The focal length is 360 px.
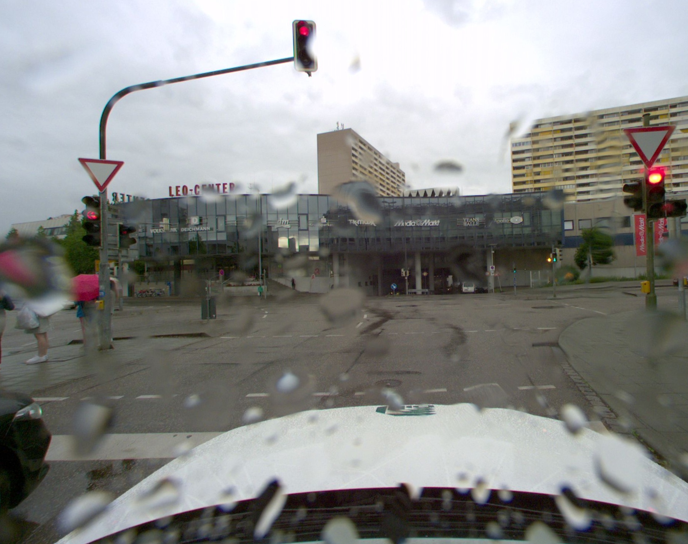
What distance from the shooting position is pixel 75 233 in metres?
61.9

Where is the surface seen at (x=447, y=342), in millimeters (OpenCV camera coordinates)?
(2315, 1521, 7630)

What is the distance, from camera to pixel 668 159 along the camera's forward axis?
5232 mm

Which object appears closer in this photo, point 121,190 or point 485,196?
point 121,190

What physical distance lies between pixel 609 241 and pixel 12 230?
4186 inches

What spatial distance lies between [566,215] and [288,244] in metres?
38.7

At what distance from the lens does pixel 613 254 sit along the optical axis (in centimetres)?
3995

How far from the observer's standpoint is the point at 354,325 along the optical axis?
11.4m

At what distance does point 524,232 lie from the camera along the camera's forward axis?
43.4 m

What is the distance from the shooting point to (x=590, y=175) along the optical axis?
236 inches

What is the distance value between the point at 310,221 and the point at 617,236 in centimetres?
4174

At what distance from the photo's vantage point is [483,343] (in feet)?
24.2

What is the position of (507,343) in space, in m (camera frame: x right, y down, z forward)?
(3.45, 1.49, 7.09)

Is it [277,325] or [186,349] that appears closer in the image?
[186,349]

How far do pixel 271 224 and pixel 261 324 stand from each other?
109 ft

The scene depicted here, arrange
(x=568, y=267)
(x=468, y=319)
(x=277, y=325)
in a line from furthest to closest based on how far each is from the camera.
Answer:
(x=568, y=267)
(x=277, y=325)
(x=468, y=319)

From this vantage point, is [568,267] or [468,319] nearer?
[468,319]

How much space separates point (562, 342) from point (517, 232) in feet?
137

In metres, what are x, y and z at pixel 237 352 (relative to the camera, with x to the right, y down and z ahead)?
(-2.13, 1.63, 7.88)

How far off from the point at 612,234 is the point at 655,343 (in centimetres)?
5052

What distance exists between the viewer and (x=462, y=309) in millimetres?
15524

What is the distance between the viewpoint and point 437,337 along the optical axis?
832 centimetres

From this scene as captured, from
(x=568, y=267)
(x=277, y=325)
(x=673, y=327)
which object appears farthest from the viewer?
(x=568, y=267)
